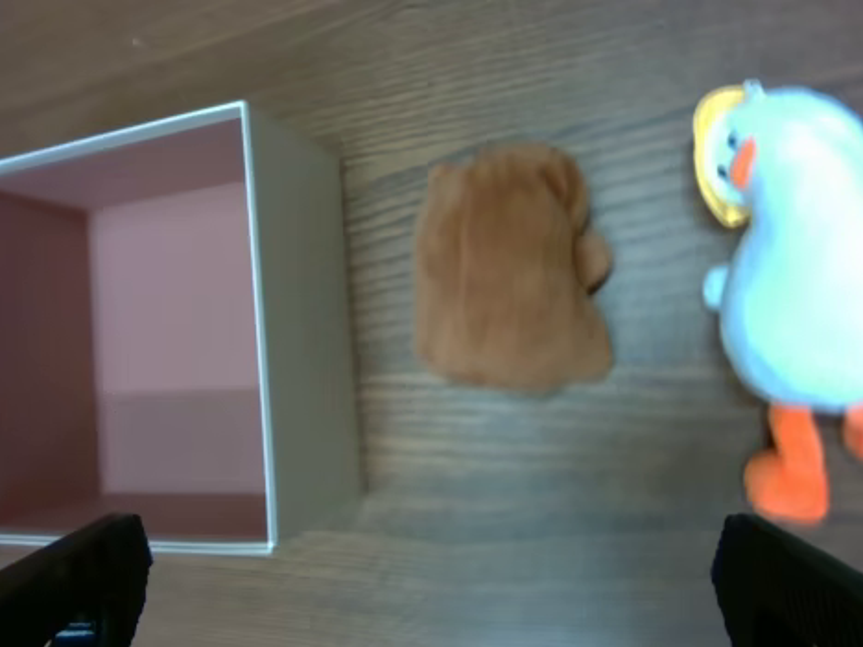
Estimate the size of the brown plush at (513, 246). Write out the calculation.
Real size ≈ 10.0 cm
Edges: (513, 146), (513, 389)
Apparent size = 389 - 146 = 243 px
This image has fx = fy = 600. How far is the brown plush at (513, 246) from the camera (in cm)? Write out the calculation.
Distance from the camera = focal length * real size / apparent size = 600 * 10.0 / 243 = 24.7 cm
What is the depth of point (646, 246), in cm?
28.6
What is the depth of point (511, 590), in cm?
30.4
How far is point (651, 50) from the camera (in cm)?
28.7
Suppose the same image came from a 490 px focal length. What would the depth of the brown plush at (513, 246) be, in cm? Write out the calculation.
Distance from the camera = focal length * real size / apparent size = 490 * 10.0 / 243 = 20.2 cm
